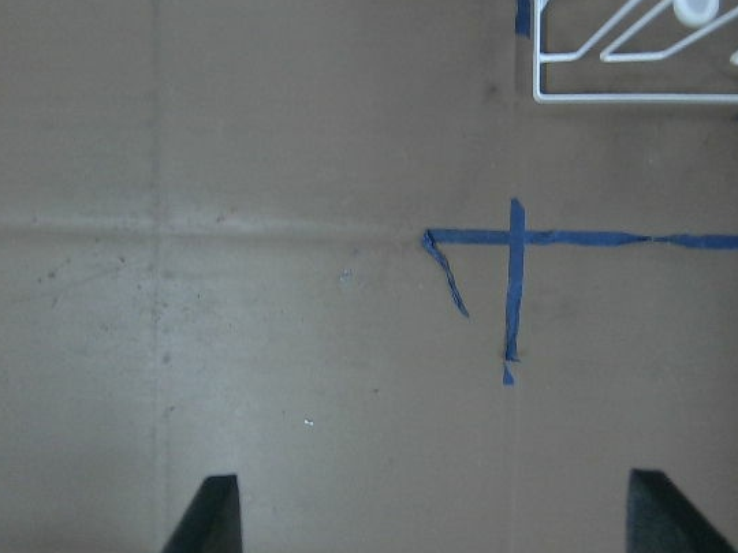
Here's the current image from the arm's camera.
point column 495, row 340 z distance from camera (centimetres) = 43.9
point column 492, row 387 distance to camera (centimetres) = 44.2
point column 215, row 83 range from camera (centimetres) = 43.9
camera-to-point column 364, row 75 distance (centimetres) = 43.0
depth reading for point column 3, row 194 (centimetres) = 45.7
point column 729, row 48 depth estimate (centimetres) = 40.8
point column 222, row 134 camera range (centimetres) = 44.1
